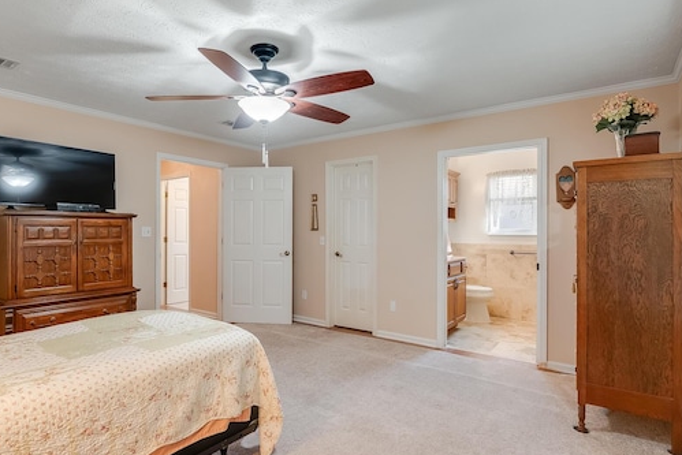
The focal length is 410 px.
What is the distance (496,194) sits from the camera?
239 inches

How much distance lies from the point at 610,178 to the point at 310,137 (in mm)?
3403

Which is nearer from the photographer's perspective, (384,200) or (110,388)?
(110,388)

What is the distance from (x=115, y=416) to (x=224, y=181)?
404 centimetres

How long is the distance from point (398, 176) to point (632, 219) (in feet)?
7.90

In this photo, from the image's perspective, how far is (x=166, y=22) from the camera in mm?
2222

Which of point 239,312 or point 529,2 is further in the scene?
point 239,312

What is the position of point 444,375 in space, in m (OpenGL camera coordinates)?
(0.88, -1.28, -3.64)

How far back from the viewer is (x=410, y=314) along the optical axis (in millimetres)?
4609

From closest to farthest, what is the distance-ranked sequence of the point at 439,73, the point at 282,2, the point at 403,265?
the point at 282,2, the point at 439,73, the point at 403,265

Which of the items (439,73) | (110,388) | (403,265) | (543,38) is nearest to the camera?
(110,388)

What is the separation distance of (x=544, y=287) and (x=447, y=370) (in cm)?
116

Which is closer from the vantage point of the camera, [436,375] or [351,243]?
[436,375]

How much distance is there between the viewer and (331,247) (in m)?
5.25

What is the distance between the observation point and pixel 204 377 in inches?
74.4

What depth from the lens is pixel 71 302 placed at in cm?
314

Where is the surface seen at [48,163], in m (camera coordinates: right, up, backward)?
(-2.55, 0.56, -3.32)

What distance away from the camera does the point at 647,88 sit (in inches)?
135

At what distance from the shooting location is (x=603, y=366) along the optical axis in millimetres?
2690

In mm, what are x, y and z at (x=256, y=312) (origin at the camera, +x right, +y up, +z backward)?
(-1141, -1121, -5315)

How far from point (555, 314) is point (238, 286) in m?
3.61

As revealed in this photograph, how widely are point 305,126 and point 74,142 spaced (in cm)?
238

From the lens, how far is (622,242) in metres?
2.64
